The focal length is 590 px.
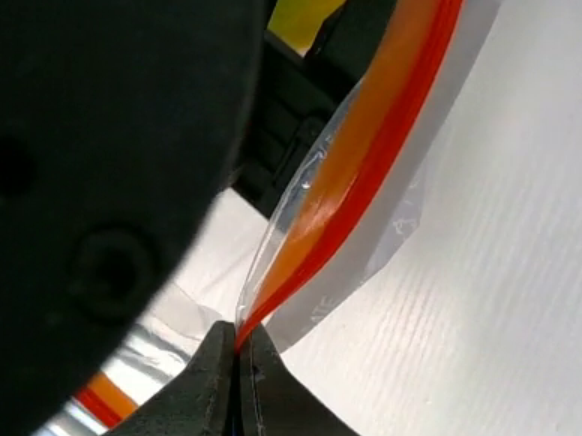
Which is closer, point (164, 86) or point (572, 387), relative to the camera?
point (164, 86)

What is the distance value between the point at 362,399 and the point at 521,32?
17.4cm

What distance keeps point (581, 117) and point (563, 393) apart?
0.111 m

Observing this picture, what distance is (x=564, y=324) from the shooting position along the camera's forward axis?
241 millimetres

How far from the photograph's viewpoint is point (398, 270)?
0.270 metres

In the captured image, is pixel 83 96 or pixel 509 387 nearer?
pixel 83 96

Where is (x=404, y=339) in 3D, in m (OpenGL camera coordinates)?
(0.051, -0.055, -0.269)

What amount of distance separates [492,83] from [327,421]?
0.204 metres

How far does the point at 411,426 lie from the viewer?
26.7cm

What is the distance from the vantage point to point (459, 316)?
10.18 inches

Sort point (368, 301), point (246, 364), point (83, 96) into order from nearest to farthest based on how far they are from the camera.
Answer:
point (83, 96), point (246, 364), point (368, 301)

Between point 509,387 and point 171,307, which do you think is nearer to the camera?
point 509,387

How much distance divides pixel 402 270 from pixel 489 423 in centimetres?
7.5

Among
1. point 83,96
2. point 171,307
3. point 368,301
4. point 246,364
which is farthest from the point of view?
point 171,307

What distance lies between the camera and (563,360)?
24.2 cm

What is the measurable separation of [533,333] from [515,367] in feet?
0.054

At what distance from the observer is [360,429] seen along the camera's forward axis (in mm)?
277

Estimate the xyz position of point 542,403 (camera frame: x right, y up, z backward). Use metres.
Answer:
(0.104, -0.077, -0.245)

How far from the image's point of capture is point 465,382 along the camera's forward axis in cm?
25.7

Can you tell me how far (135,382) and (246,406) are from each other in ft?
0.868

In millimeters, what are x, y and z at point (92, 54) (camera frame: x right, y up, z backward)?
(-14, 12, -41)

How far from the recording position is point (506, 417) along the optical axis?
25.0 cm

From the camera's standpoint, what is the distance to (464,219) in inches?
10.14
